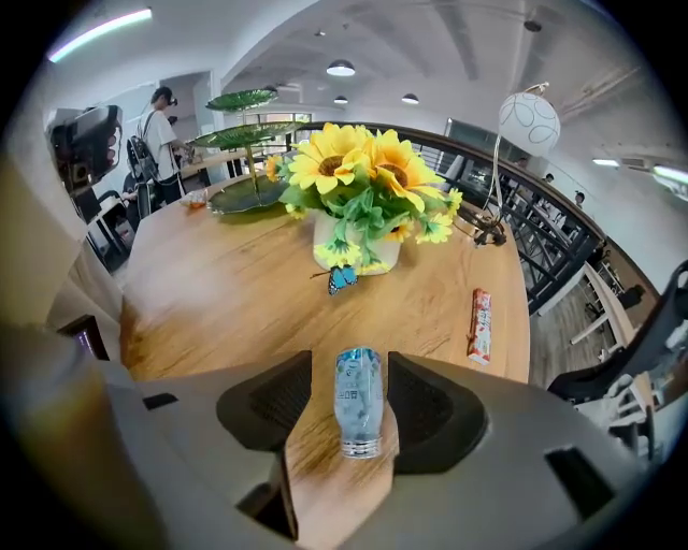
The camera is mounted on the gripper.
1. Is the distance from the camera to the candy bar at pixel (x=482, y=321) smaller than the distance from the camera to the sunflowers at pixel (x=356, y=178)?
No.
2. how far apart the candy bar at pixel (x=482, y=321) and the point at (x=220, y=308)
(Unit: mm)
329 millimetres or so.
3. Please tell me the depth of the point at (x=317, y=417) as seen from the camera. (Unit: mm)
Close to 111 millimetres.
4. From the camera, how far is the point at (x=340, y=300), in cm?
Close to 19.4 centimetres.
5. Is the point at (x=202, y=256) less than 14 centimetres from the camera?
No.
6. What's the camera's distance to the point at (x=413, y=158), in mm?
Maybe 138 millimetres.
